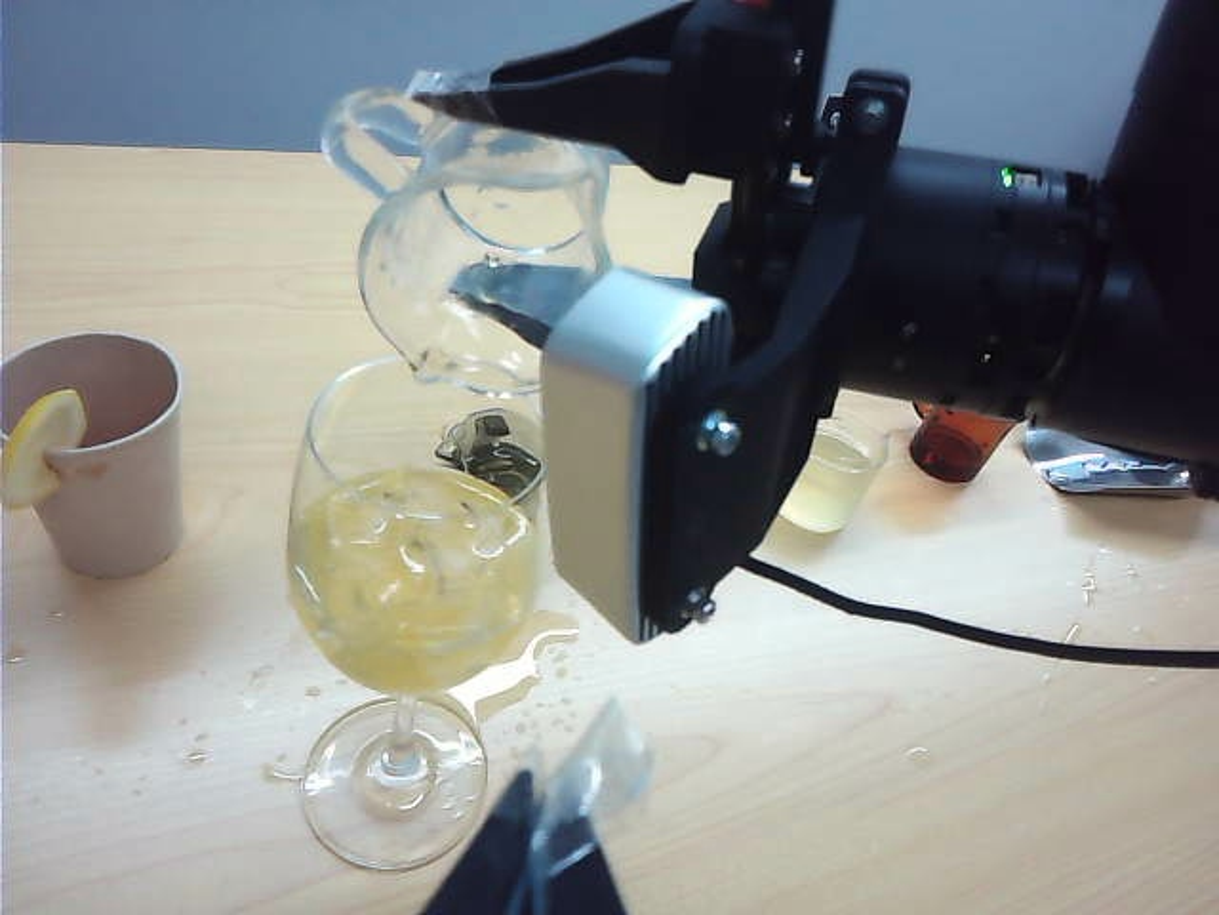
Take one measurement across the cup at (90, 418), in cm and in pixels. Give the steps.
Actual size ~ 10.8 cm
Edge pixels: (89, 334), (92, 574)
Size in the image = sqrt((92 - 89)**2 + (574 - 334)**2) = 240 px
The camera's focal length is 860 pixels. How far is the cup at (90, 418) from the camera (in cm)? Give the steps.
Distance from the camera = focal length * actual size / size in the image = 860 * 10.8 / 240 = 38.7 cm
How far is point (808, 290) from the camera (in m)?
0.159
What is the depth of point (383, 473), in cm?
25.6
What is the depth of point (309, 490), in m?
0.247
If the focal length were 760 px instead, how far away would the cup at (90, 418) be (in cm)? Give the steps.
Distance from the camera = focal length * actual size / size in the image = 760 * 10.8 / 240 = 34.2 cm
